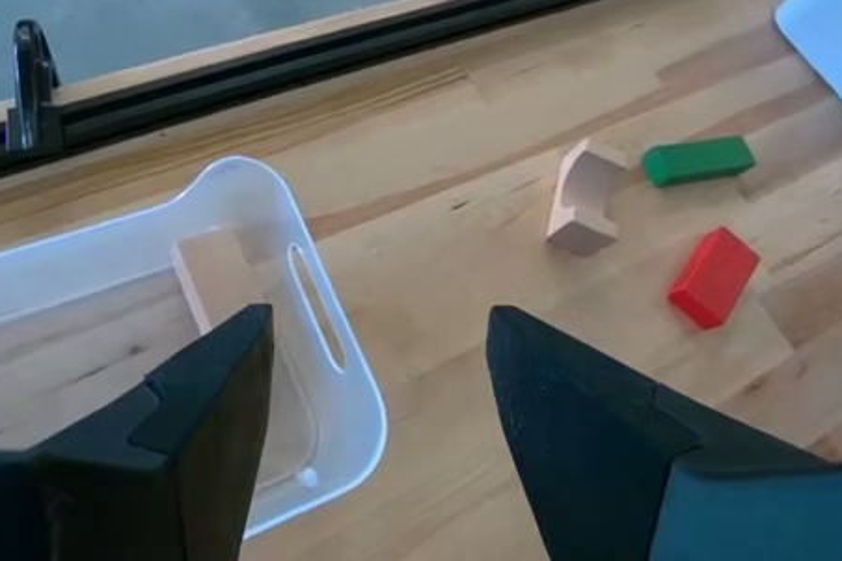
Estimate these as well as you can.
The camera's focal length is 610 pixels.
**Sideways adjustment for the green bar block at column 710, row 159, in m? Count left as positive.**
-0.24

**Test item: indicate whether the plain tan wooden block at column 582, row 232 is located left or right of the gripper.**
right

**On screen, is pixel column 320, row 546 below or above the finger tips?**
below

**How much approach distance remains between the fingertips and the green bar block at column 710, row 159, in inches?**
12

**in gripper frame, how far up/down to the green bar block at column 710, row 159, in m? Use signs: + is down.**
0.04

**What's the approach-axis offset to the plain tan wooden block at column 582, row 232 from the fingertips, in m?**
0.23

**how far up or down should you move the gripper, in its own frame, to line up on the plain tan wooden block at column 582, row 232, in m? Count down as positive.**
0.06

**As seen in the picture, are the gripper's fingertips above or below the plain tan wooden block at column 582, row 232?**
below

